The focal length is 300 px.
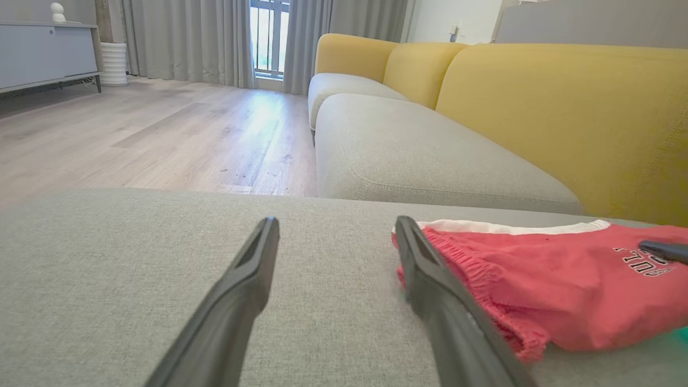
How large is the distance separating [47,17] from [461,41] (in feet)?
9.840

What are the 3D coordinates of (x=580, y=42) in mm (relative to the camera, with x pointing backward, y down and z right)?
(-1142, -578, 901)

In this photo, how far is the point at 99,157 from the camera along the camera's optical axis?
1239 mm

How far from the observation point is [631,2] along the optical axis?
37.28 inches

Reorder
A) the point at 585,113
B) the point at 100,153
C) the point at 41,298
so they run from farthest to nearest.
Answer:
the point at 100,153 > the point at 585,113 > the point at 41,298

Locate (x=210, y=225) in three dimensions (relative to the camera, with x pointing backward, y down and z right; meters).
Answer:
(-0.301, 0.033, -0.138)

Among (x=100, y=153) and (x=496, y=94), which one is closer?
(x=496, y=94)

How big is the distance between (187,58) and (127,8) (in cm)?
70.1

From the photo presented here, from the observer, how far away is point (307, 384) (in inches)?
6.55

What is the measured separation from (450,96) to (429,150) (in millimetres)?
891

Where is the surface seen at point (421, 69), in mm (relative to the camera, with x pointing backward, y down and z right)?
(-1795, -736, 457)

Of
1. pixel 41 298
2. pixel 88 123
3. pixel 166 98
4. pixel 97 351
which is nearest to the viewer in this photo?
pixel 97 351

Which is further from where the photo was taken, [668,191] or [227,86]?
[227,86]

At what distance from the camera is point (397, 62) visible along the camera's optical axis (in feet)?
7.508

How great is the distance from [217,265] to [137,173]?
3.894 ft

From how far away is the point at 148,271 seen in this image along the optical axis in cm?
22.9

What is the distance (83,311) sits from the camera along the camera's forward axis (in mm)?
188

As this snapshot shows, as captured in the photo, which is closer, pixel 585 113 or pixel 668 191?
pixel 668 191

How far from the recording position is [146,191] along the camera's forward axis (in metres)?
0.371

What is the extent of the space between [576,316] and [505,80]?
1.082 m

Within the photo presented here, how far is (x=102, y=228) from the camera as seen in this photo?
276mm

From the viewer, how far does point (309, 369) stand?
0.175 metres

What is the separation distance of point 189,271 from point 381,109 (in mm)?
1020
